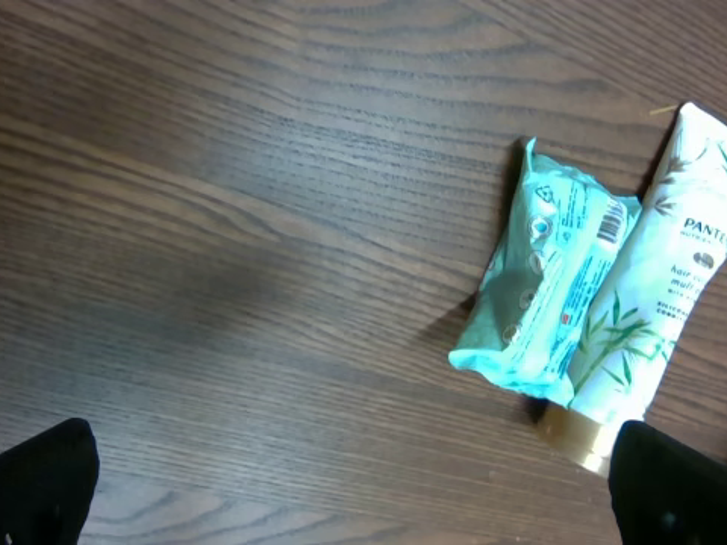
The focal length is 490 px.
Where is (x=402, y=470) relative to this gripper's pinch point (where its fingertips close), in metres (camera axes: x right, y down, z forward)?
(0.027, 0.083, 0.196)

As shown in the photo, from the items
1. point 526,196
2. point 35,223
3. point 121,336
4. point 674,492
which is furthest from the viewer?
point 526,196

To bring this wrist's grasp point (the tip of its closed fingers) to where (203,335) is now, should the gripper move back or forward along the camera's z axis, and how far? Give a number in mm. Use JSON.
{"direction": "forward", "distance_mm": 147}

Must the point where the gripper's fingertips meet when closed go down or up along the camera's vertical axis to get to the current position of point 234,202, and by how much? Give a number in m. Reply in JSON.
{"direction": "up", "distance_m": 0.068}

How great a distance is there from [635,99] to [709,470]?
0.261m

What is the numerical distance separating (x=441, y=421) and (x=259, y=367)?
11.3 centimetres

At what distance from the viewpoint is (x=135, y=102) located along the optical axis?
212mm

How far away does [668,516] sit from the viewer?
79mm

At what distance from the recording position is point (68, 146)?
0.685ft

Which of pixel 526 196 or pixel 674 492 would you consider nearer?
pixel 674 492

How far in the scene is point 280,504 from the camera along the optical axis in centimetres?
27.5

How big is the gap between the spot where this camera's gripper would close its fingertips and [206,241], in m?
0.163

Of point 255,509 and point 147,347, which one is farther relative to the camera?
point 255,509

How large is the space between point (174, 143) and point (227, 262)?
0.060 meters

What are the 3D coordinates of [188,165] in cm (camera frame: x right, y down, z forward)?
(-8.1, -4.9, 22.4)

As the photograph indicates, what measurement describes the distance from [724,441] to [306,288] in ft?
1.082

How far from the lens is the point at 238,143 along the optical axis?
0.746ft

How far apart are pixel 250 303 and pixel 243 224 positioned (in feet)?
0.130

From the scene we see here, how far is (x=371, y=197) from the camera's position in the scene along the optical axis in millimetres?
250

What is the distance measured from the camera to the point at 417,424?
0.941 ft

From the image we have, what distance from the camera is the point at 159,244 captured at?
8.97 inches

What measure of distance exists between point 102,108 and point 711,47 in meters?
0.325

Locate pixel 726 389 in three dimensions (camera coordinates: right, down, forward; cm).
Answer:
(25.2, 8.2, 34.8)

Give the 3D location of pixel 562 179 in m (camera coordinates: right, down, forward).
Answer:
(0.100, -0.047, 0.252)

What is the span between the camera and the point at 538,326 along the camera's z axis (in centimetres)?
24.8

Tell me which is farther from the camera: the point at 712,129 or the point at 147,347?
the point at 712,129

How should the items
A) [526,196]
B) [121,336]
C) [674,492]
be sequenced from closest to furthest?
[674,492] → [121,336] → [526,196]
